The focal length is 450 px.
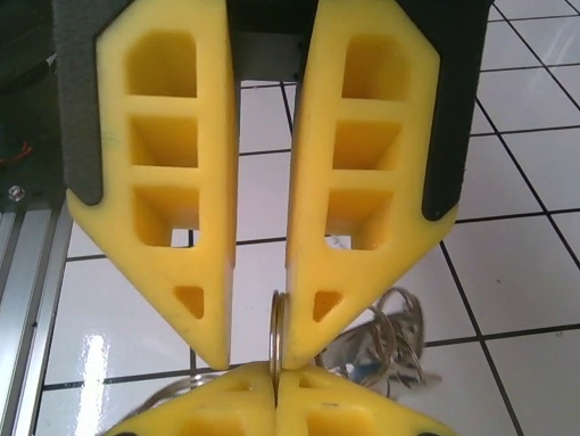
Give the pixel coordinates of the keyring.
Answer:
[278, 325]

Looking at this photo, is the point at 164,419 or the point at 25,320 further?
the point at 25,320

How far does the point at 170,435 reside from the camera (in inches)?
2.52

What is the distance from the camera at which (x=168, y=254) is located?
0.074 metres

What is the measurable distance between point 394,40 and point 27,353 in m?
0.322

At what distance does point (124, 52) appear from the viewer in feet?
0.228

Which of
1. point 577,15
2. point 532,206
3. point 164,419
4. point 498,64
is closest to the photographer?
point 164,419

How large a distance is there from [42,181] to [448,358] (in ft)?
1.163

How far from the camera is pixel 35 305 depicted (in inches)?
12.56

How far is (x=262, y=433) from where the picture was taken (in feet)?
0.208

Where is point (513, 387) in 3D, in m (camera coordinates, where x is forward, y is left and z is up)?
(0.299, -0.146, -0.111)

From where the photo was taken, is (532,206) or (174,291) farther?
(532,206)

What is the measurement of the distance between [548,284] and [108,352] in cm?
32.6

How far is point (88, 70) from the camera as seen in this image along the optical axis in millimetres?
69

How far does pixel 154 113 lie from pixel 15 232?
352 millimetres

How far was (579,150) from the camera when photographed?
0.437 metres

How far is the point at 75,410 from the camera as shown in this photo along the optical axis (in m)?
0.276

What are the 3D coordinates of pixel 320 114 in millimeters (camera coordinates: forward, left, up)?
(72, -5, 17)
